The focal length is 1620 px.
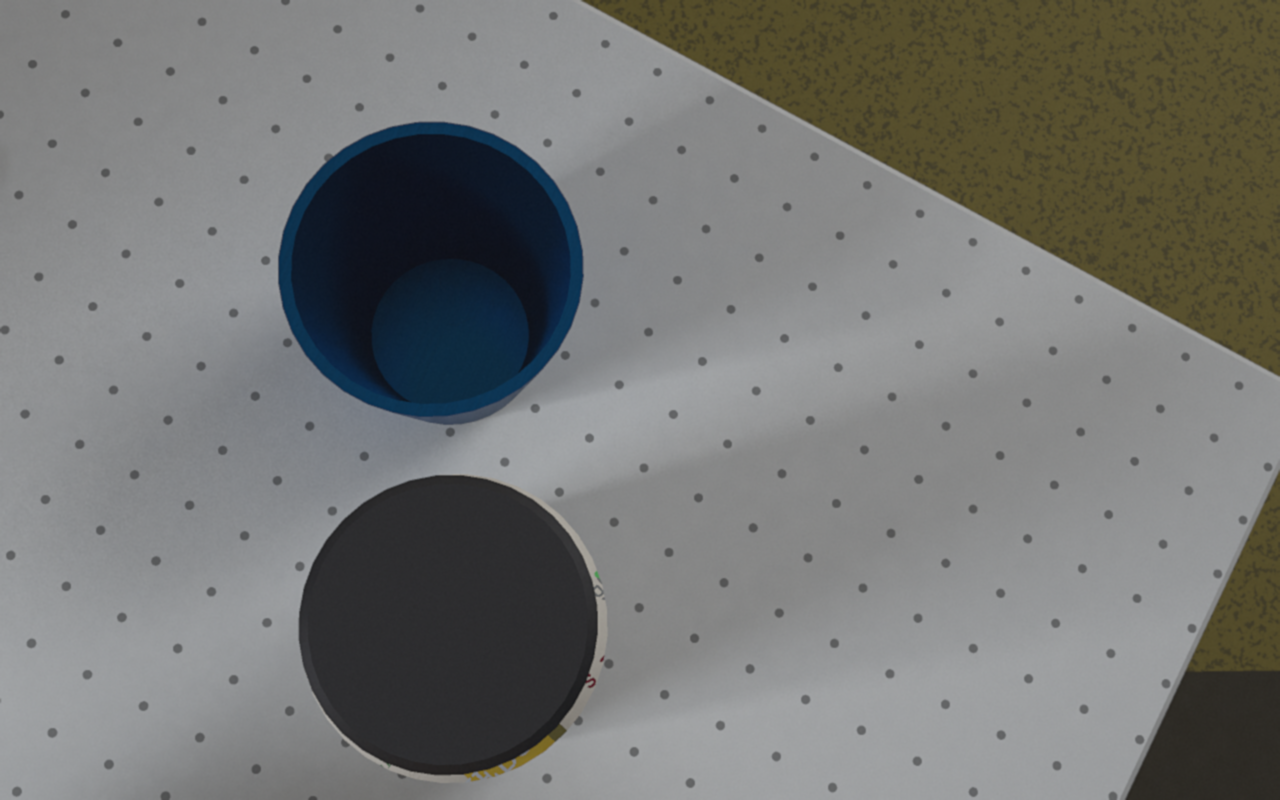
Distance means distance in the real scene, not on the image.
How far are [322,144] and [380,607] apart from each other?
196 millimetres

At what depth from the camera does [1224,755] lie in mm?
843

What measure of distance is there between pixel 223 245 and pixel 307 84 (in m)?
0.052

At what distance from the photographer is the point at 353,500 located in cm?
43.9

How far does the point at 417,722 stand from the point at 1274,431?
27.7cm

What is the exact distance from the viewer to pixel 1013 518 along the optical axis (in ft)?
1.472

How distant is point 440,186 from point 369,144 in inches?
1.25

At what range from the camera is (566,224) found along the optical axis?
0.375m

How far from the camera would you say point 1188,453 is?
45.5cm

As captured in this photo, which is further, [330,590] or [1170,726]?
[1170,726]

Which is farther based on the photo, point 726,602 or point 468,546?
point 726,602

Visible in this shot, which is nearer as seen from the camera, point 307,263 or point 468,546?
point 468,546

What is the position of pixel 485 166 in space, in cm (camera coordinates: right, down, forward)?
(-3.7, -5.6, 38.8)

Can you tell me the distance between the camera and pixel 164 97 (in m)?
0.455

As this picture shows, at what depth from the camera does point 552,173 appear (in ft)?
1.502

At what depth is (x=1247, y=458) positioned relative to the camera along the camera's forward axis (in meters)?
0.455

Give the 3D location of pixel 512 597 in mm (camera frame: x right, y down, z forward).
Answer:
(-24, 37, 300)

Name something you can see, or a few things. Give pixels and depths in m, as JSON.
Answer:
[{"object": "jar", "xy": [452, 628], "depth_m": 0.298}]
